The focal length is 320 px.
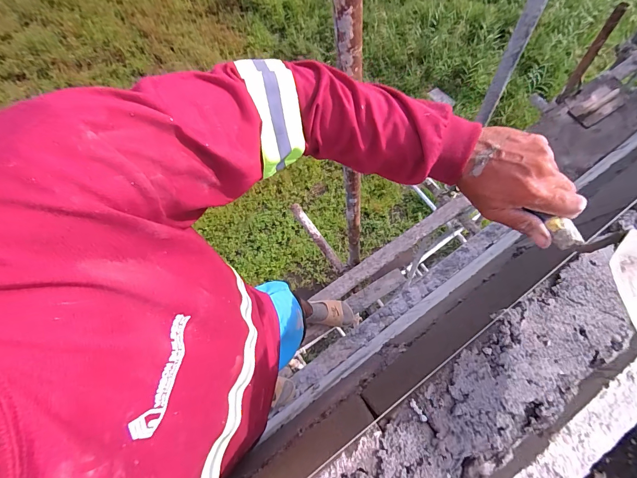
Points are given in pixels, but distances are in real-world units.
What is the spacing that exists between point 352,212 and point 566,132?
140.9cm

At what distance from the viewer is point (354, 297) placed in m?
1.482

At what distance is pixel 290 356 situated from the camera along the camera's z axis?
31.09 inches

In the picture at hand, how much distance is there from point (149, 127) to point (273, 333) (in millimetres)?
492

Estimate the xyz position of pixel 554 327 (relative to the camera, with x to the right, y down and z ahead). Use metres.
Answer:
(0.259, 0.097, 0.354)

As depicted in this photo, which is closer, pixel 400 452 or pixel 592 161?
pixel 400 452

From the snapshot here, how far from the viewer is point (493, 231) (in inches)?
60.48

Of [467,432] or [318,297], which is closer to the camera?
[467,432]

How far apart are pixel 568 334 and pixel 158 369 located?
0.406 metres

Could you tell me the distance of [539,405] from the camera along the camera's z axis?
1.088 feet

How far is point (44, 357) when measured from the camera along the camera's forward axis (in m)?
0.175

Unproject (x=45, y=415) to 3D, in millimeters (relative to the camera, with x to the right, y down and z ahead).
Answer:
(-146, 94, 173)

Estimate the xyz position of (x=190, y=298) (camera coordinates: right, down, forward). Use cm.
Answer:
(-10.8, 5.1, 27.3)

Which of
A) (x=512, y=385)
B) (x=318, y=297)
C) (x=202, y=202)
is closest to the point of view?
(x=202, y=202)

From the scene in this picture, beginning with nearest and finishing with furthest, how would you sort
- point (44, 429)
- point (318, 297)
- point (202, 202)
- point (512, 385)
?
point (44, 429), point (202, 202), point (512, 385), point (318, 297)

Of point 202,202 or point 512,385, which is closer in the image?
point 202,202

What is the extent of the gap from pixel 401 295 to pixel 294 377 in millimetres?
597

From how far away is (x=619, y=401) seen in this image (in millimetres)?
702

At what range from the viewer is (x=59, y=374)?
18.0cm

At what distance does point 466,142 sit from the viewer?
1.121 ft

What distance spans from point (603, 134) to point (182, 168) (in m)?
2.144

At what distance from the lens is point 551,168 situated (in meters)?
0.311

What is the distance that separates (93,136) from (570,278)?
469 mm
